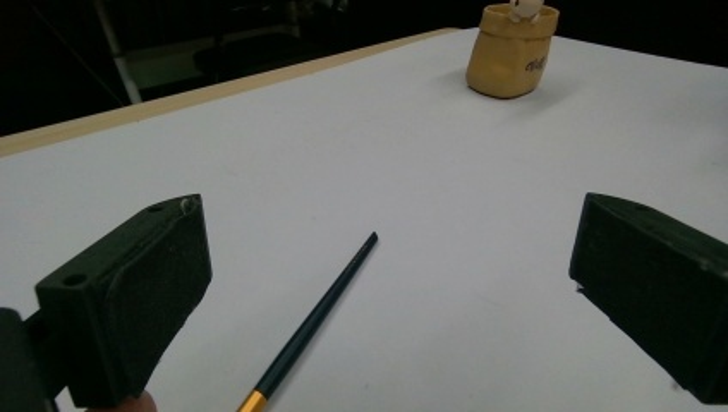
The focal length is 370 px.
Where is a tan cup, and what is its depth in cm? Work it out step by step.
Position in the image: (509, 55)
Endpoints: (477, 39), (547, 59)
Apparent size = √((547 - 477)² + (59 - 39)²) = 73 px
Actual size ≈ 7.3 cm
Depth = focal length × actual size / apparent size = 370 × 7.3 / 73 = 37.0 cm
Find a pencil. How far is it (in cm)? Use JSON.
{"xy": [292, 351], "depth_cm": 16.3}
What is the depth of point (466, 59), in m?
0.500
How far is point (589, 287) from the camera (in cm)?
8.8
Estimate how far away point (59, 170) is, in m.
0.284
